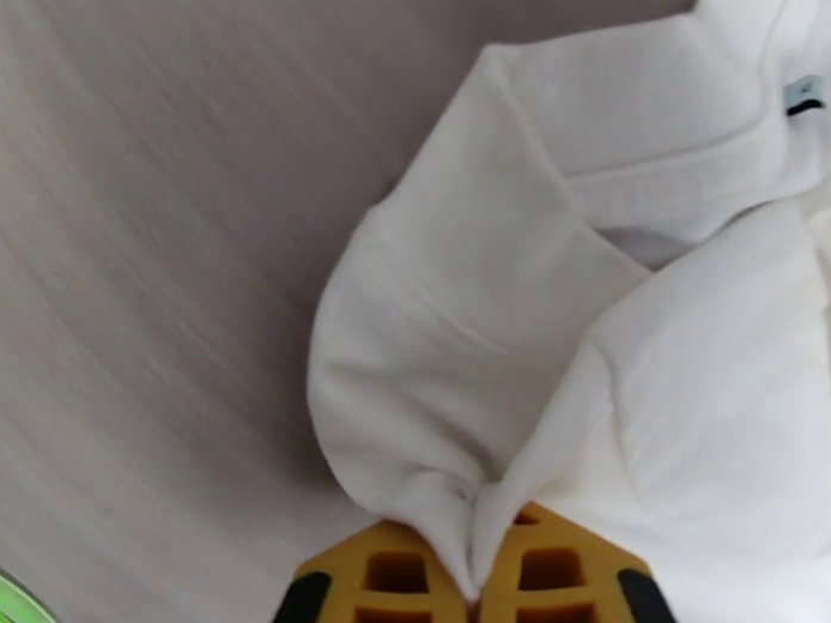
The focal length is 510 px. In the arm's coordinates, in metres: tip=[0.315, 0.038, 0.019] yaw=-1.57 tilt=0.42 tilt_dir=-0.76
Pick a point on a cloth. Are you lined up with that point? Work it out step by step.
Cloth: pixel (626, 301)
Going straight down, the gripper lands at: (450, 499)
Offset right in the picture ≈ 0.039 m
Offset up in the picture ≈ 0.041 m
Picture right, in the arm's axes = (cos(yaw), sin(yaw)) = (cos(-1.57), sin(-1.57)) = (0.001, -1.000)
Picture up, in the arm's axes = (-sin(yaw), cos(yaw)) = (1.000, 0.001)
Move = offset right · picture right + offset up · picture up = 0.039 · (0.001, -1.000) + 0.041 · (1.000, 0.001) = (0.041, -0.039) m
New position = tip + move = (0.315, 0.038) + (0.041, -0.039) = (0.356, -0.001) m
Distance to move = √(0.041² + (-0.039)²) = 0.057 m
Lined up (within 0.02 m)? 0.057 ≥ 0.02, so no
